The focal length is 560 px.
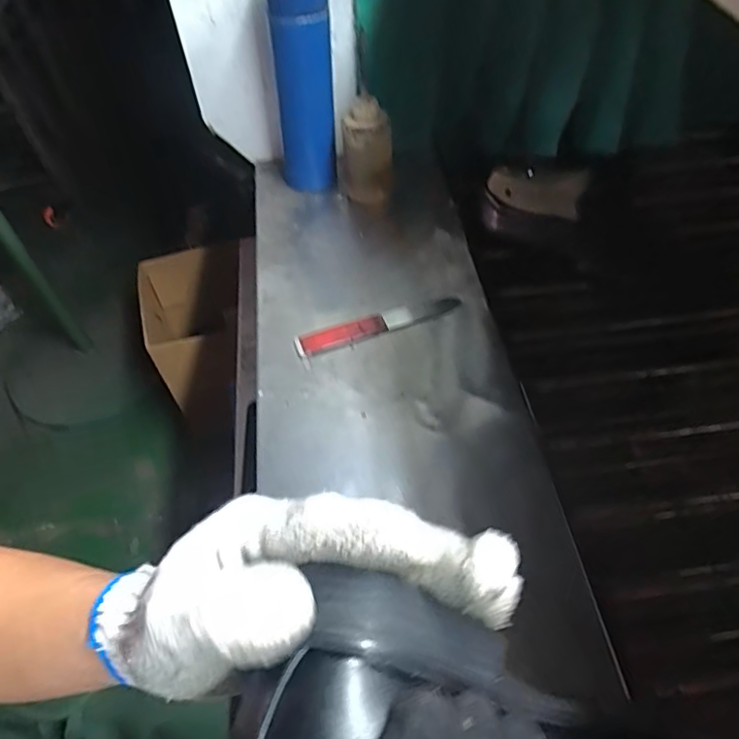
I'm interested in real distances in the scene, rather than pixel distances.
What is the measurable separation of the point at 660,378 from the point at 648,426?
0.058 meters

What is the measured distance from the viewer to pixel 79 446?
1.205m

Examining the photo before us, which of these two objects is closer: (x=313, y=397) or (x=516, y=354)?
(x=313, y=397)

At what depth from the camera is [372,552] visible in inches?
7.50

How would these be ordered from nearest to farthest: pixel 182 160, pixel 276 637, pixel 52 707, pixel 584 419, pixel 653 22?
pixel 276 637 → pixel 52 707 → pixel 584 419 → pixel 653 22 → pixel 182 160

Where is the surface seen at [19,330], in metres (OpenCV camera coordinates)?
(-0.947, -0.106, 1.521)

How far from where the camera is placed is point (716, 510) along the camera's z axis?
46.5 centimetres

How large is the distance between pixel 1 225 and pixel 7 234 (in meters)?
0.030

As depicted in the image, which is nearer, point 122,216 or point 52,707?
point 52,707

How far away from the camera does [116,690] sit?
1.344 feet

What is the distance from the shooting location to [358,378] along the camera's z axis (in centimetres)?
50.8

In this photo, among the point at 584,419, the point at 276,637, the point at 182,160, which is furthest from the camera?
the point at 182,160

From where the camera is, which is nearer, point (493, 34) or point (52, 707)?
point (52, 707)

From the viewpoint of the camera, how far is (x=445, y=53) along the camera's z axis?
2.167ft

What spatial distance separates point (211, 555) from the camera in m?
0.217

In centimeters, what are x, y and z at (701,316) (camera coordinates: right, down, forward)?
(34.3, -5.5, 57.9)

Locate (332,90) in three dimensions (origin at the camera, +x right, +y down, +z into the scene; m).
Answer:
(-0.042, -0.316, 0.635)

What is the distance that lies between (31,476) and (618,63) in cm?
124.9

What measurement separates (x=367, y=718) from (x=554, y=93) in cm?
69.3

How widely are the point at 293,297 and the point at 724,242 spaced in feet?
1.626

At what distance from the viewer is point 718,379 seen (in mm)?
539

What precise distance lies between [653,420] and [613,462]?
0.059m

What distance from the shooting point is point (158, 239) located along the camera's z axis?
1958mm
